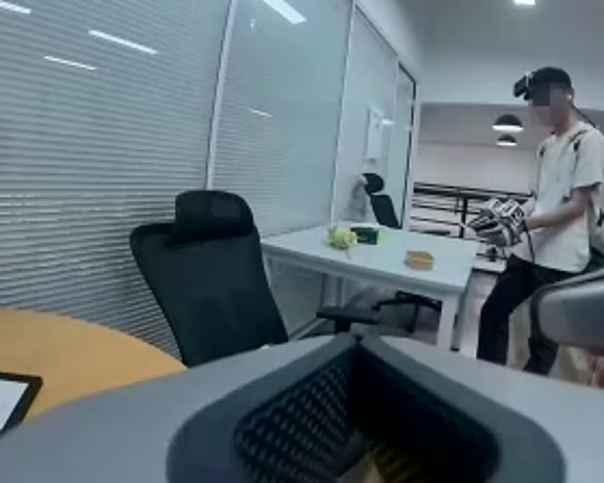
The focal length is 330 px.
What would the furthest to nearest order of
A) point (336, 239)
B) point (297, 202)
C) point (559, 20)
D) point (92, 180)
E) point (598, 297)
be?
point (559, 20) → point (297, 202) → point (336, 239) → point (92, 180) → point (598, 297)

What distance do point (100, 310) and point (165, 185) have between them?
0.488m

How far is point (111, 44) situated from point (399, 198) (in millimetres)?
3485

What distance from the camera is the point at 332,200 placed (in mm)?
2282

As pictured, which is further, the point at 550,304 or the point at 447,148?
the point at 447,148

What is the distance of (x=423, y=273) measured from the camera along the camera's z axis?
1.271 metres

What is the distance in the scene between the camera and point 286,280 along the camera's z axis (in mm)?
1983

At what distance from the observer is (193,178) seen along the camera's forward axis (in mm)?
1268

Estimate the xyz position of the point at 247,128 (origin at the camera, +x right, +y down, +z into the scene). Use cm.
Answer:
(-26.0, -51.3, 145.3)

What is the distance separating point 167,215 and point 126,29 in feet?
2.176

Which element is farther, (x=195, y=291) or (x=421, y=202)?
(x=421, y=202)

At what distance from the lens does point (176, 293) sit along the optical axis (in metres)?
1.025

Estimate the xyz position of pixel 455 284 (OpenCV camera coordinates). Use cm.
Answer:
(56.2, 17.5, 113.8)

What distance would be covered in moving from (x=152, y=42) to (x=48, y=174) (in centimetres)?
54.9

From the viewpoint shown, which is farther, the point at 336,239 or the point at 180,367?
the point at 336,239

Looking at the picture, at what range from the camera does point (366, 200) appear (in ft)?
9.308

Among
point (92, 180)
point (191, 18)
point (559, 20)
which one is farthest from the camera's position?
point (559, 20)

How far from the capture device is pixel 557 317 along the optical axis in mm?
115

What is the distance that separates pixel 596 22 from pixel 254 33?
4.089m

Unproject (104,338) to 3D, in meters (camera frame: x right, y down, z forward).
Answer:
(-0.413, 0.213, 0.657)

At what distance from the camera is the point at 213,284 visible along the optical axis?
113.3 centimetres

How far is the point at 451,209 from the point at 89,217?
424.4cm

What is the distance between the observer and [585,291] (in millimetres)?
105
